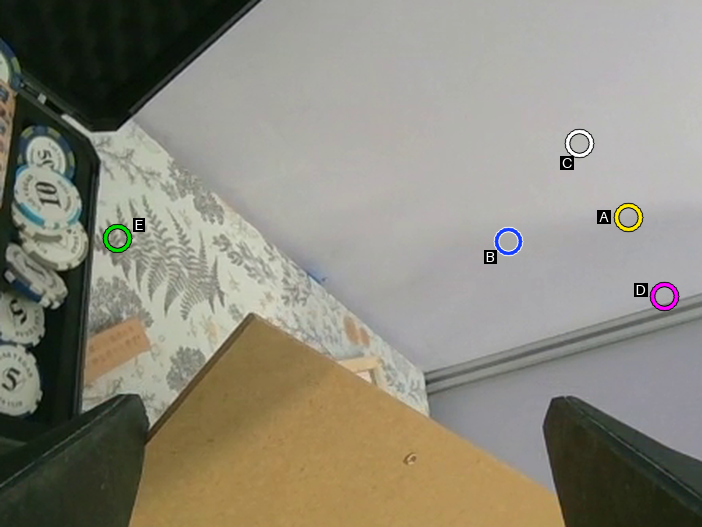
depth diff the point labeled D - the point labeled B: 16.0 cm
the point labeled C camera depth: 66.0 cm
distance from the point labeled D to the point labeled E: 76.4 cm
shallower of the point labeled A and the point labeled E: the point labeled E
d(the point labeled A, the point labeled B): 13.8 cm
